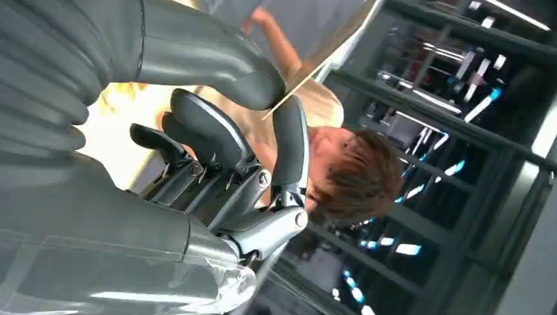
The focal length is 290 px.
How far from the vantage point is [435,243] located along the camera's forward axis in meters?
2.625

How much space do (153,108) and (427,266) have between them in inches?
110.27

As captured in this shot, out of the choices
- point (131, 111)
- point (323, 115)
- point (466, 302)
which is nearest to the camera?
point (131, 111)

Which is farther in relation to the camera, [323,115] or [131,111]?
[323,115]

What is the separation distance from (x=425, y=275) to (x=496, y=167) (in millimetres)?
1236

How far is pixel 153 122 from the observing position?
583mm

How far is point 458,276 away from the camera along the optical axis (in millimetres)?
2481

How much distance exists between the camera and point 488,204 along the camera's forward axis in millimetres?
2623

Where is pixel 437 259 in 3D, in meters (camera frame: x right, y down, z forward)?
(1.452, 0.927, 2.577)

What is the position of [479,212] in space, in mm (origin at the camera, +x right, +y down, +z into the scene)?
(1867, 508, 2623)

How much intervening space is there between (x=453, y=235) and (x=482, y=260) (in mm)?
291

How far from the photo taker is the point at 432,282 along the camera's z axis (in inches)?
99.26

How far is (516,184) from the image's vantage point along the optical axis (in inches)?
102.56

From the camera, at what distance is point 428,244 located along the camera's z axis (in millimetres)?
2639

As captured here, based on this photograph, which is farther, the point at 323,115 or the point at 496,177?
the point at 496,177

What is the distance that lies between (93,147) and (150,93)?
0.137m

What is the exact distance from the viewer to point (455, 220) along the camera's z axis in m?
2.653

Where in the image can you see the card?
(305, 76)
